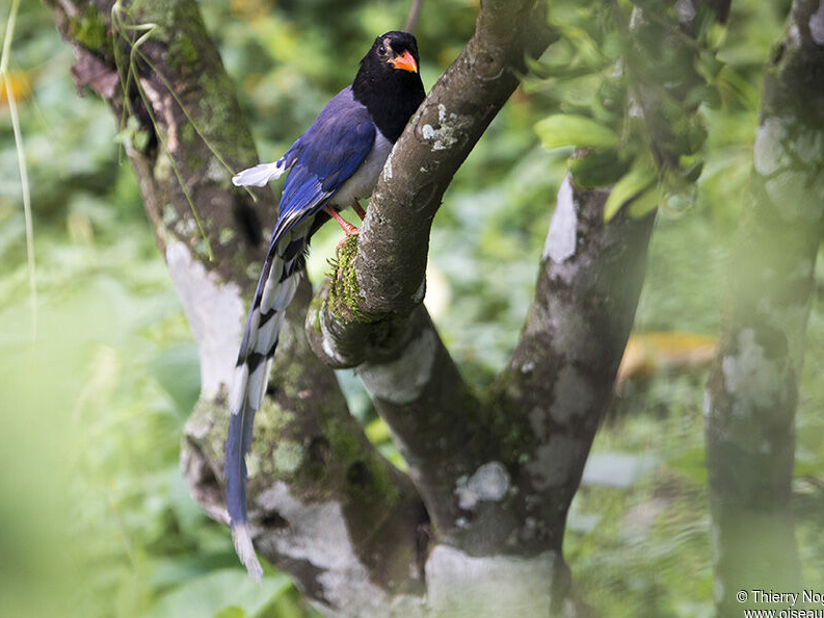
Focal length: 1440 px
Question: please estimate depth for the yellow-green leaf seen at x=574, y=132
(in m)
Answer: Approximately 1.35 metres

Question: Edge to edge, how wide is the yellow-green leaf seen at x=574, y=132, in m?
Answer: Approximately 0.03 metres

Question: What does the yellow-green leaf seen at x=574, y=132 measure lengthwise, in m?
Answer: Approximately 0.08 metres

